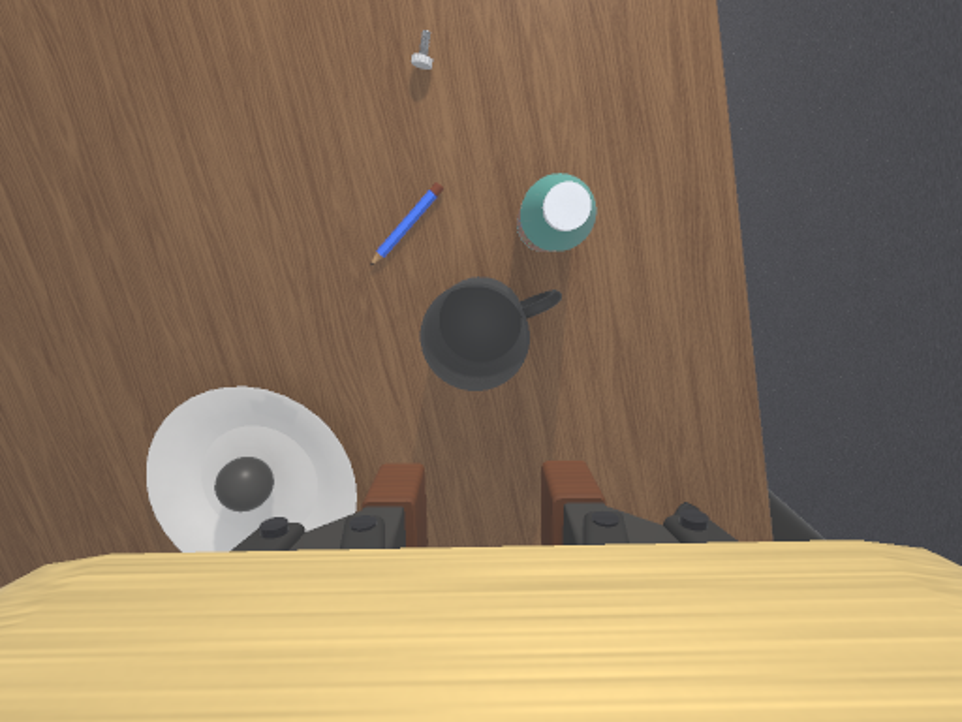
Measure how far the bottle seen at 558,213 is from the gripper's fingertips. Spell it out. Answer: Twenty-five centimetres
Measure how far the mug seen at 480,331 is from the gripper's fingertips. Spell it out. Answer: Forty centimetres
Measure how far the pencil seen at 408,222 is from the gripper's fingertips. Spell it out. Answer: Forty-one centimetres
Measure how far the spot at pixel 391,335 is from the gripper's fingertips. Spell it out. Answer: Forty-two centimetres
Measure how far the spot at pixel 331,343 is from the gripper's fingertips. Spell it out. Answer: Forty-four centimetres
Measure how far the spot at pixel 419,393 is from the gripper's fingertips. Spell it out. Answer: Forty-two centimetres
